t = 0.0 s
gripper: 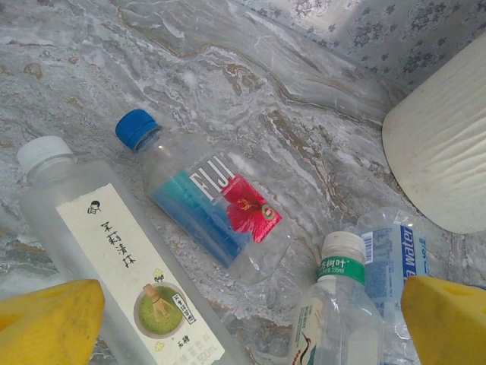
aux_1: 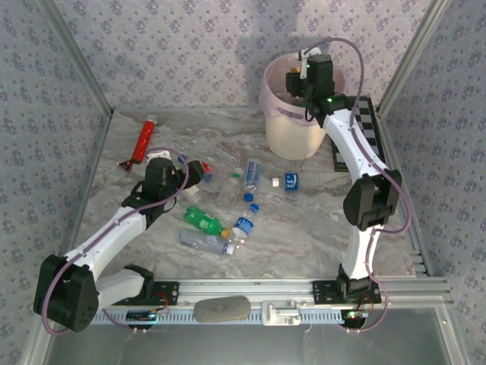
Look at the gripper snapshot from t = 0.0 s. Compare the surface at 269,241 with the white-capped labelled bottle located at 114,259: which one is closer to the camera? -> The white-capped labelled bottle located at 114,259.
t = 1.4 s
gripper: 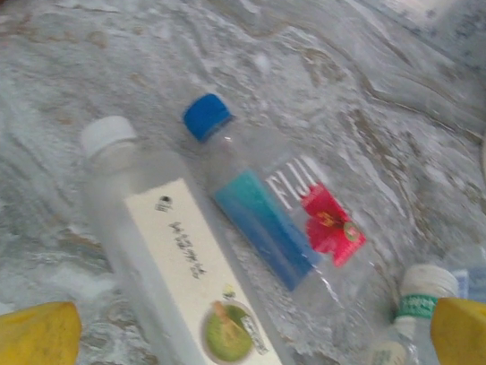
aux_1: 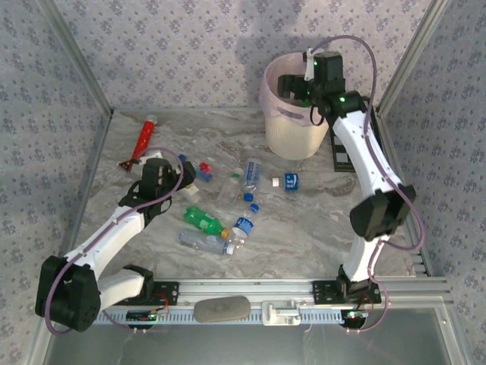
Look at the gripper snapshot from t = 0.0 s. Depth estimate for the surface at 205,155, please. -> 0.226 m.
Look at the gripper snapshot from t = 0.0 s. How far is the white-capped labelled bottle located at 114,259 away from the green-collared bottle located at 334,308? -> 0.166 m.
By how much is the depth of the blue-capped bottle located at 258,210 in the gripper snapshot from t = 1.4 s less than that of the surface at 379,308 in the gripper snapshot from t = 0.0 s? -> 0.042 m.
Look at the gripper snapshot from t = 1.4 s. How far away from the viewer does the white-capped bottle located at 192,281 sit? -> 0.170 m.
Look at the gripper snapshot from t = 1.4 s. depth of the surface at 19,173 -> 0.212 m.
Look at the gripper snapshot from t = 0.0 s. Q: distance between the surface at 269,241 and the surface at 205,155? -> 0.082 m.
